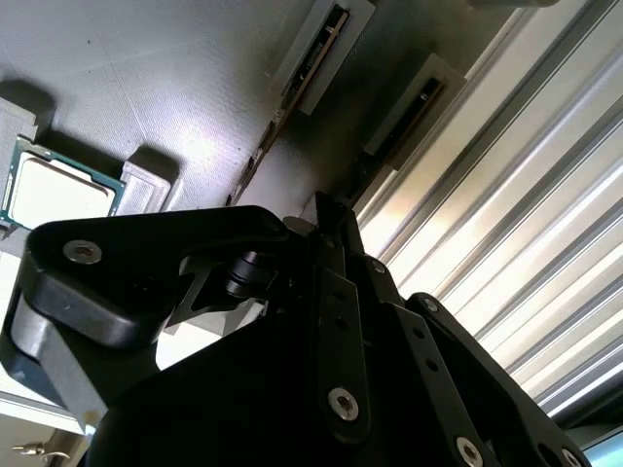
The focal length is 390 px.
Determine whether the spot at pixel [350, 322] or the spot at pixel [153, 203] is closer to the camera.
The spot at pixel [350, 322]
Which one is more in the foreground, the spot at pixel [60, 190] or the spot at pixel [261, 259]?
The spot at pixel [261, 259]
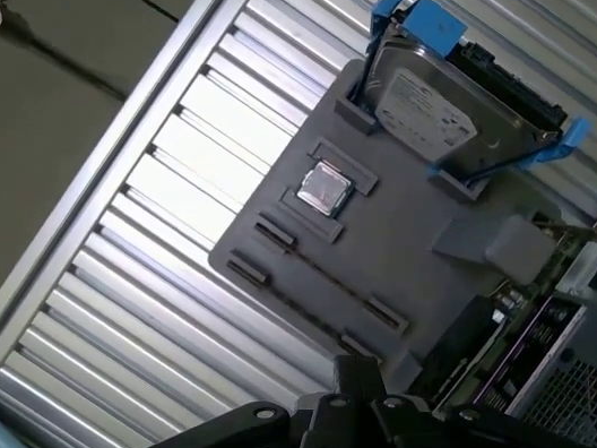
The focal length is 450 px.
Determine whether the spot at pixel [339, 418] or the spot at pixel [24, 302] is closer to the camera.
The spot at pixel [339, 418]
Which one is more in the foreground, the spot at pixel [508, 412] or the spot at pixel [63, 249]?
The spot at pixel [508, 412]
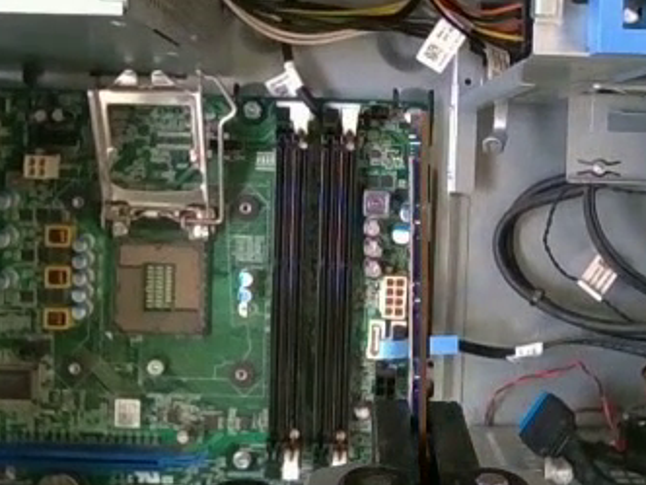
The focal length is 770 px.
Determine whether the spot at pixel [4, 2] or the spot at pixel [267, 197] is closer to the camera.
The spot at pixel [4, 2]
